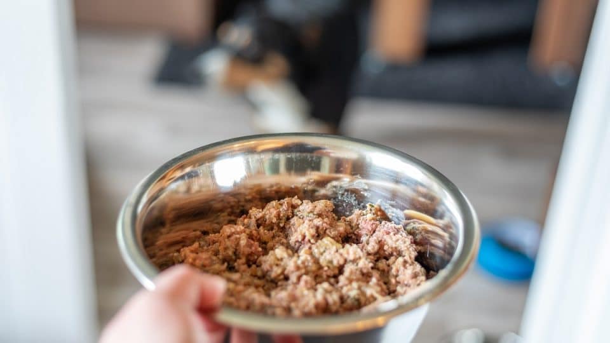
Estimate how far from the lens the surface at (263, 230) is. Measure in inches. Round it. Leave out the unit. 28
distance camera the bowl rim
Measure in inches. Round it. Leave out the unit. 24
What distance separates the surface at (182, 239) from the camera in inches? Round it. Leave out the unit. 28
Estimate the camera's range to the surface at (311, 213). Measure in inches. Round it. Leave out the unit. 28
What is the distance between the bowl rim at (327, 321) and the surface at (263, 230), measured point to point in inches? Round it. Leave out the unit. 5
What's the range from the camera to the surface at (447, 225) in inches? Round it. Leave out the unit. 27
